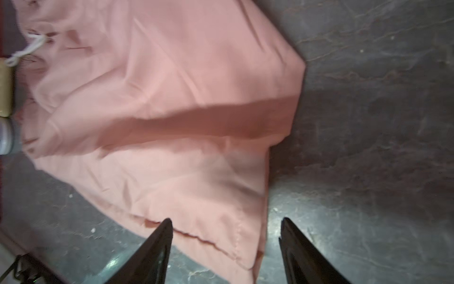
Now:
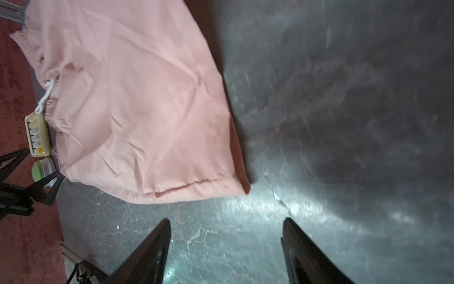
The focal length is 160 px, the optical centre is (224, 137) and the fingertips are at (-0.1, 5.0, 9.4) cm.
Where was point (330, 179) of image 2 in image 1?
[385, 259]
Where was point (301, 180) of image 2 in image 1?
[352, 251]
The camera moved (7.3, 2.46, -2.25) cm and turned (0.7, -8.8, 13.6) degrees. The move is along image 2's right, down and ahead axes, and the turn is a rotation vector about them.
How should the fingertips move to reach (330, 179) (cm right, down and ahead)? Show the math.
Same point in image 1: (385, 259)
Lens distortion: small
With the camera's turn undone = (385, 259) rotated by (-0.7, 8.8, -13.6) degrees = (479, 235)
Shift in x = 479 - 330 = 149 px
Pixels from centre = 479 - 224 = 255 px
Depth = (focal length * move right - pixels from centre * move ahead) / shift = (160 * 7.3 - 255 * (-2.25)) / 149 = (1168 - (-573.75)) / 149 = 1741.75 / 149 = 11.7 cm
Right of the camera ~ 7.8 cm
Down from the camera ~ 2.8 cm
From the fingertips = (right, down, depth) - fingertips = (7.8, 2.8, 11.7) - (-0.1, 5.0, 9.4) = (7.9, -2.2, 2.3) cm
Between the fingers? no
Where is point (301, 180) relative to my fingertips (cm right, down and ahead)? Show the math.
Same point in image 1: (352, 251)
Lens distortion: small
With the camera's turn undone = (352, 251) rotated by (-0.7, 8.8, -13.6) degrees = (430, 231)
Shift in x = 430 - 301 = 129 px
Pixels from centre = 430 - 224 = 206 px
Depth = (focal length * move right - pixels from centre * move ahead) / shift = (160 * 7.3 - 206 * (-2.25)) / 129 = (1168 - (-463.5)) / 129 = 1631.5 / 129 = 12.6 cm
Right of the camera ~ 6.1 cm
Down from the camera ~ 3.2 cm
From the fingertips = (right, down, depth) - fingertips = (6.1, 3.2, 12.6) - (-0.1, 5.0, 9.4) = (6.2, -1.8, 3.2) cm
Between the fingers? no
